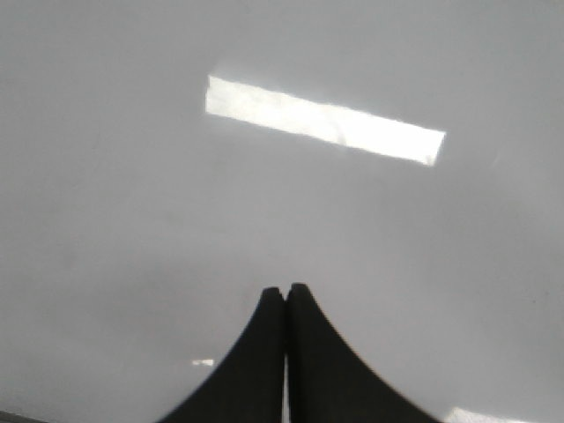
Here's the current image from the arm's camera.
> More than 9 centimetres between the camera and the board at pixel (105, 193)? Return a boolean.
True
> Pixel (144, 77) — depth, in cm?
21.0 centimetres or so.
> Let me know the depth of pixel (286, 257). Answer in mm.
About 189 millimetres from the camera.
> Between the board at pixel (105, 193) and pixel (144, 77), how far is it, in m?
It comes to 0.060 metres.
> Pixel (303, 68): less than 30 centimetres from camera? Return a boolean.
True
